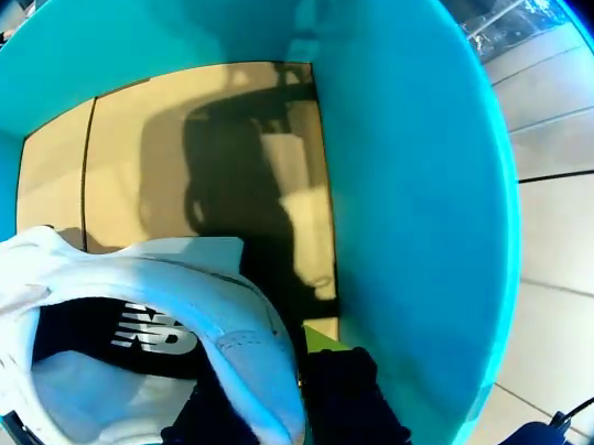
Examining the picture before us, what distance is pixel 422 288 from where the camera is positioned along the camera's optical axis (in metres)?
0.076

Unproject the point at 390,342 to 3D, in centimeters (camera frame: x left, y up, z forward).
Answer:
(-4.7, -5.8, 9.7)

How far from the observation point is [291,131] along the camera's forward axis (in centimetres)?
17.0

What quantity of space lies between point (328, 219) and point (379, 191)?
70mm

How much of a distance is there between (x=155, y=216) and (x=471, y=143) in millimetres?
185

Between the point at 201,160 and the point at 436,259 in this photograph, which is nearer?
the point at 436,259

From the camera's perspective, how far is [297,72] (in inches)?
6.83

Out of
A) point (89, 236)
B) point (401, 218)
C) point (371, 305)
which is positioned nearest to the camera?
point (401, 218)

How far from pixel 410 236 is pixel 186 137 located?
0.164 m

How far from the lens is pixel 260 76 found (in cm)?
16.8

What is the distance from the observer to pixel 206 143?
0.523 ft

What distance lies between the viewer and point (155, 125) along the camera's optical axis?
153 millimetres

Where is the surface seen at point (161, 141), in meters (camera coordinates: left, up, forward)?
(0.105, 0.066, 0.153)

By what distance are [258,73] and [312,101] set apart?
0.053 meters

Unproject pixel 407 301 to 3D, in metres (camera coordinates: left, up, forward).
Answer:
(-0.046, -0.032, 0.086)

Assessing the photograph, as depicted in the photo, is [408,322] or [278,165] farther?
[278,165]

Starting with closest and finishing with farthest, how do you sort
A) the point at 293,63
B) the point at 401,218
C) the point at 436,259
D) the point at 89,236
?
the point at 436,259, the point at 401,218, the point at 89,236, the point at 293,63

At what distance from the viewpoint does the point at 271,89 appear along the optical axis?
169 mm

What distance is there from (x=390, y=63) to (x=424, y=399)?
0.139 metres

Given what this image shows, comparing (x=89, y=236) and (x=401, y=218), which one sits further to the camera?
(x=89, y=236)

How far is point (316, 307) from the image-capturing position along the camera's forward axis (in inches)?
6.59

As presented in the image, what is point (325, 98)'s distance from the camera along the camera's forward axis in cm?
15.7

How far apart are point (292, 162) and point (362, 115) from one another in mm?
71
